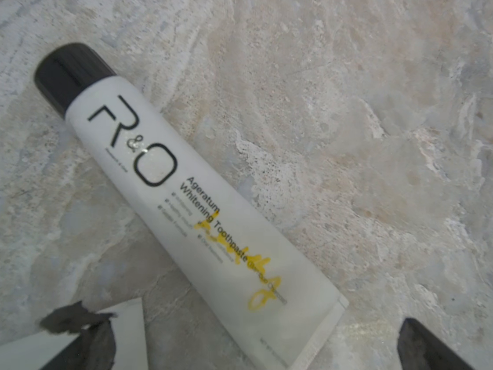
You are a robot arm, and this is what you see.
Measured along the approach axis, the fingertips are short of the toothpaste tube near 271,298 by 1.5 cm.
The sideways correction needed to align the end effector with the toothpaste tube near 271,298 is 0.4 cm to the right.
